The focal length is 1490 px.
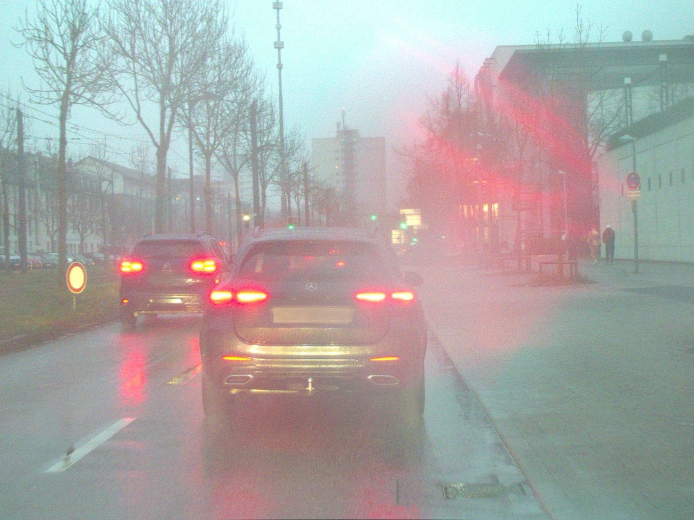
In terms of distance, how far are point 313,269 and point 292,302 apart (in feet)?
0.99

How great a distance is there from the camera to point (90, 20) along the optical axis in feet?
98.1

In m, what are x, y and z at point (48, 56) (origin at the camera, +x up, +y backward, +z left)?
(4.32, -31.64, 6.36)

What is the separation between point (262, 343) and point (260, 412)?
0.53 m

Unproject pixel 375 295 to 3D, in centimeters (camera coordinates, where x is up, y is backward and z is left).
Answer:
(-27, -1145, -22)

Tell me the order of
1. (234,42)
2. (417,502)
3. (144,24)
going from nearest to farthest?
(417,502)
(144,24)
(234,42)

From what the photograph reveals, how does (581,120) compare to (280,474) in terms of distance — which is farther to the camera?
(581,120)

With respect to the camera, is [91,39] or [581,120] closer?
[91,39]

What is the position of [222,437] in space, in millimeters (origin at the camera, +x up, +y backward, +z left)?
(-1347, -11320, 951)

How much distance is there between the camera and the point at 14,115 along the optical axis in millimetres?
69289

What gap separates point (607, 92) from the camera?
4305 centimetres

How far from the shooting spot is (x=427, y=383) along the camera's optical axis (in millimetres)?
11397

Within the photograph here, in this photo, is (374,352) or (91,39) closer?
(374,352)

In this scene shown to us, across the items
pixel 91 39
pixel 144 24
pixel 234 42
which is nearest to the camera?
pixel 91 39

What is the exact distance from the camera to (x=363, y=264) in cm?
1149

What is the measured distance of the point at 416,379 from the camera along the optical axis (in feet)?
37.4

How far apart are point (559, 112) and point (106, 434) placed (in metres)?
33.0

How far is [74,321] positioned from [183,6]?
746 inches

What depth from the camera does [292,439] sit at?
11.3 metres

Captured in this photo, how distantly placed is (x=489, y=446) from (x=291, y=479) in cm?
153

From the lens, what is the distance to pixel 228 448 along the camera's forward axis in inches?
445

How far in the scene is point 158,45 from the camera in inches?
1697

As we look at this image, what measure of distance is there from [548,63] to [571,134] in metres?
2.16
